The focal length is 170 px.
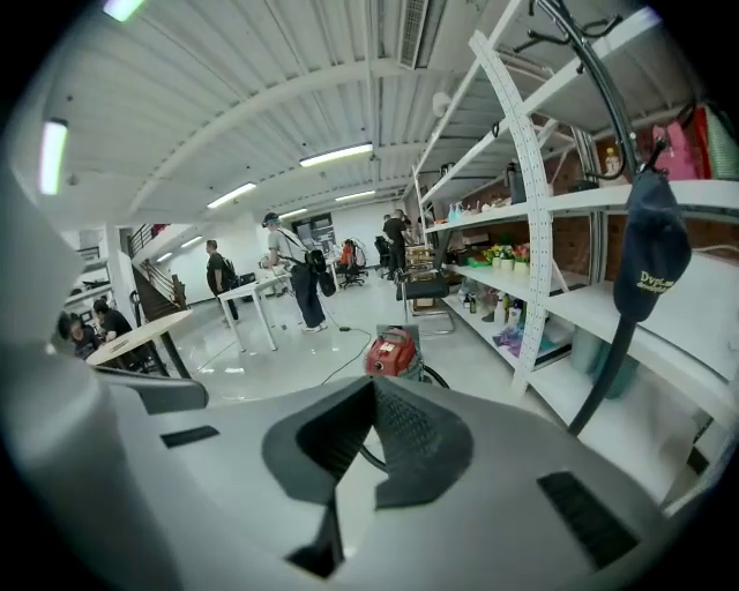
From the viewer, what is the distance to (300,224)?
5342 mm

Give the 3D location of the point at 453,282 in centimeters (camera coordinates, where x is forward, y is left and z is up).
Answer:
(228.9, -117.1, 11.8)

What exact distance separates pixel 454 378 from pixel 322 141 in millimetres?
3805

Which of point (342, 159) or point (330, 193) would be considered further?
point (330, 193)

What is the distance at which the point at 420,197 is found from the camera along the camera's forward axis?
2.34 metres

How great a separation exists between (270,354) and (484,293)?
98.86 inches

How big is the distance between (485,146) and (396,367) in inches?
51.93

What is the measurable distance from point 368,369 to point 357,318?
1.63m

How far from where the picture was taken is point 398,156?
3498 millimetres

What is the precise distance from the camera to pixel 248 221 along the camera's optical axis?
456.7 cm

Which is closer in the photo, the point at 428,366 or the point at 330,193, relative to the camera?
the point at 428,366

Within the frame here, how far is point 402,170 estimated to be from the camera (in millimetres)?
4353

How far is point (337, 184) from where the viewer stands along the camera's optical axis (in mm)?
4642

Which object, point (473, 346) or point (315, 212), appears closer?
point (473, 346)

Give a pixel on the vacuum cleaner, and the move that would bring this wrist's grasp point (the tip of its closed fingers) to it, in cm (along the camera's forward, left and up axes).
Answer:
[393, 352], offset (70.6, -12.4, -24.7)

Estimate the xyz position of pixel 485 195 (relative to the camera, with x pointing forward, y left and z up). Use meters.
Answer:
(1.705, -1.389, 1.135)

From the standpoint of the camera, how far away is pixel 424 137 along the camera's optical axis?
9.068ft

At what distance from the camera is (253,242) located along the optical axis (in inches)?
183.69
